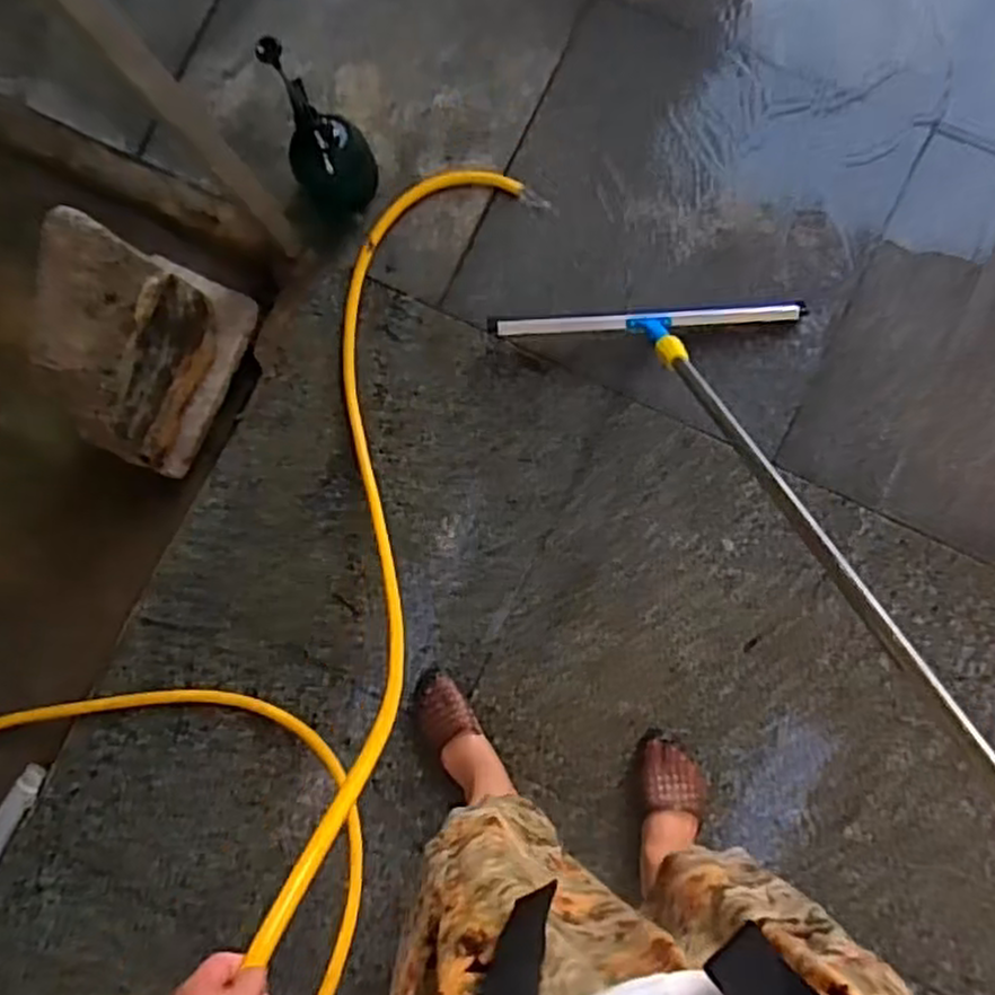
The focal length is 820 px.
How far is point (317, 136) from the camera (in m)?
1.187
